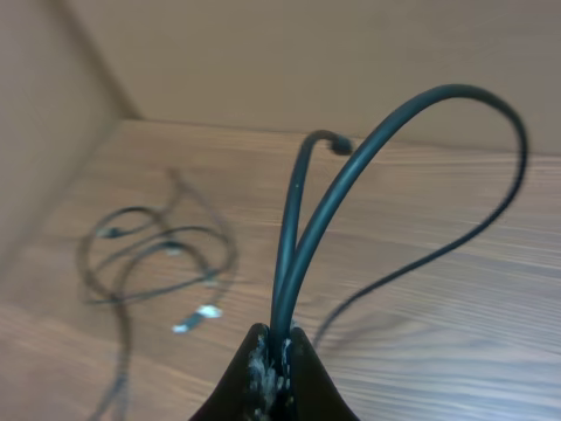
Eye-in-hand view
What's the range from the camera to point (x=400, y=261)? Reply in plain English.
That's 43.9 cm.
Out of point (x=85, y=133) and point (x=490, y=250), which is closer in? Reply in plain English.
Should be point (x=490, y=250).
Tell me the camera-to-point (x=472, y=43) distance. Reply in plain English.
Somewhere near 40.0 cm.
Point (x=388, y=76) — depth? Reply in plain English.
I'd estimate 46.6 cm.
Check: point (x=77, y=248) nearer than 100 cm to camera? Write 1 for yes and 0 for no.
1
